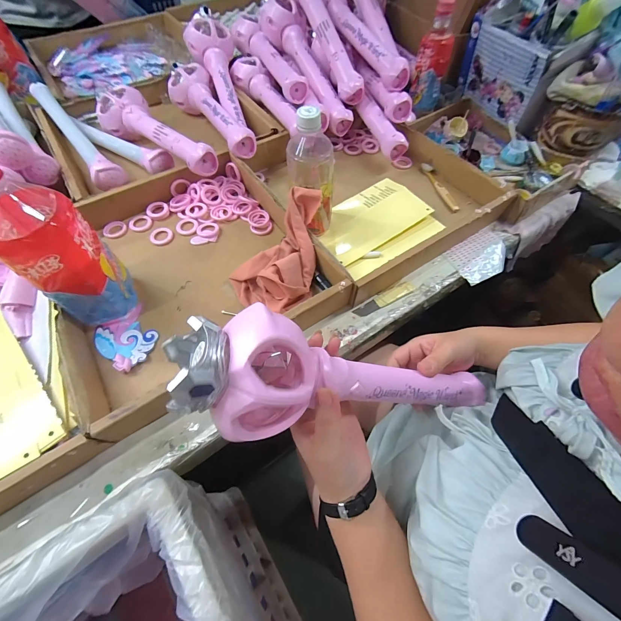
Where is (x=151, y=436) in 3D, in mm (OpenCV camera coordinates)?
(-184, 146, 348)

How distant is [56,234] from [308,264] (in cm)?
29.1

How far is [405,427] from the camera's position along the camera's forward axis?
40.8cm

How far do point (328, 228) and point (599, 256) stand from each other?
30.30 inches

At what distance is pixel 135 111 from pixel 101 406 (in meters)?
0.547

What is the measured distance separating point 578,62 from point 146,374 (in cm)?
87.8

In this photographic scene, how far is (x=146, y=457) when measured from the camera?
333 mm

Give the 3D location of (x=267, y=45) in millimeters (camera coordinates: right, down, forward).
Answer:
(-95, -579, 654)

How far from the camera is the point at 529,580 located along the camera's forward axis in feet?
0.540

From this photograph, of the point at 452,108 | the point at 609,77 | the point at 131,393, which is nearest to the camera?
the point at 131,393

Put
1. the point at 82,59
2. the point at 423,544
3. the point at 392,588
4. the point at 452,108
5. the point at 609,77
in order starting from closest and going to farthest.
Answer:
the point at 423,544 < the point at 392,588 < the point at 609,77 < the point at 452,108 < the point at 82,59

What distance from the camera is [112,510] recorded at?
293 mm

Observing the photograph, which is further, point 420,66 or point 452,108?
point 452,108

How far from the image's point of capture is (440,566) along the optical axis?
0.213 metres

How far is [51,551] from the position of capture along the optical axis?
0.274 metres

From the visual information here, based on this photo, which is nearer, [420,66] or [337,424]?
[337,424]

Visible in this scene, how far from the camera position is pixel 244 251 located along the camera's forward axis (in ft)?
1.634

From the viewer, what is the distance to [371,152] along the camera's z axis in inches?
25.18

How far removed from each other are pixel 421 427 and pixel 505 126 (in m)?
0.642

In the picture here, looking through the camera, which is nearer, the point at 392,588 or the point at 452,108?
the point at 392,588

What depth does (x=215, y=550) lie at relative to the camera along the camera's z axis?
0.313 metres

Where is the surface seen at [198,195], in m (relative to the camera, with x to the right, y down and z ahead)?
(-0.202, -0.209, 0.543)

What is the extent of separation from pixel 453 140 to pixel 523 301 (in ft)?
1.751
